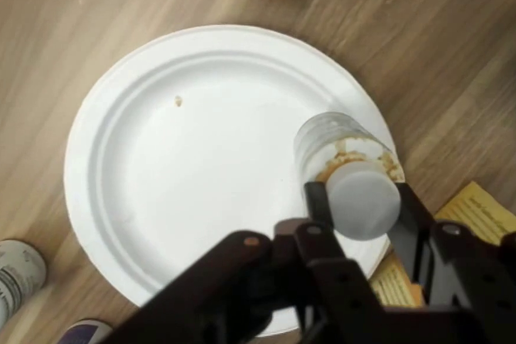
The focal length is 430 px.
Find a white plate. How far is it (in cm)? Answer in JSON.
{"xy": [180, 171], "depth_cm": 29.7}
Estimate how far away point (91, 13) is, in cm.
27.1
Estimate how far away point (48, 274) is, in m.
0.33
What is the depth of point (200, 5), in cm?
26.9
